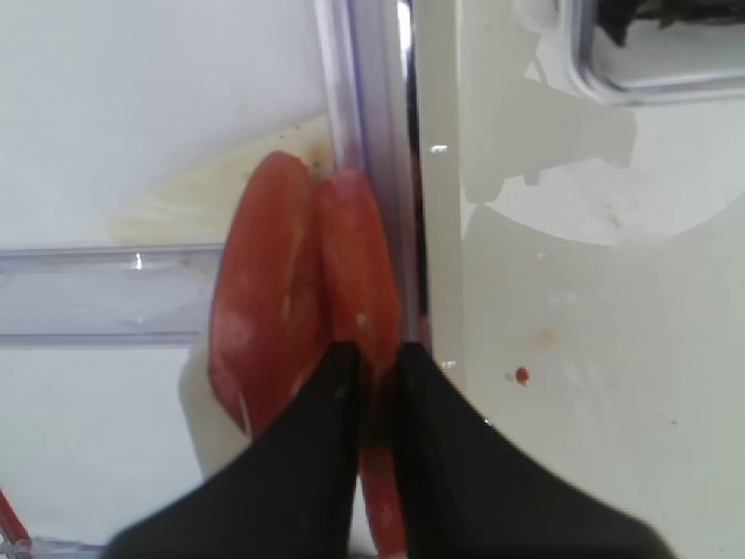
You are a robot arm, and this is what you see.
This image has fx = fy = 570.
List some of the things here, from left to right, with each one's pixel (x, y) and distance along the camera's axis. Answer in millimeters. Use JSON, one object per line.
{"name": "clear plastic container", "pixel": [132, 134], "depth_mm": 155}
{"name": "red sausage", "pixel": [267, 332], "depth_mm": 112}
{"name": "red sausage", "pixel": [359, 274], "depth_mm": 114}
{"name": "clear plastic container", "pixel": [587, 260], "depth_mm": 155}
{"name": "metal tray", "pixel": [676, 63], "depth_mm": 97}

